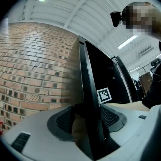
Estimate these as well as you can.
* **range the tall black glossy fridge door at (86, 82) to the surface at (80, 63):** 2.0 inches
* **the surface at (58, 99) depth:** 14.4 inches
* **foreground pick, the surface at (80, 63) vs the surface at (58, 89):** The surface at (80, 63)
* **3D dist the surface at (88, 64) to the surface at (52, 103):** 15.3 inches
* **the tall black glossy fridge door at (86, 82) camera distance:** 3.7 inches
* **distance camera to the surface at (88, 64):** 4.7 inches
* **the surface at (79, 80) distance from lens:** 4.4 inches
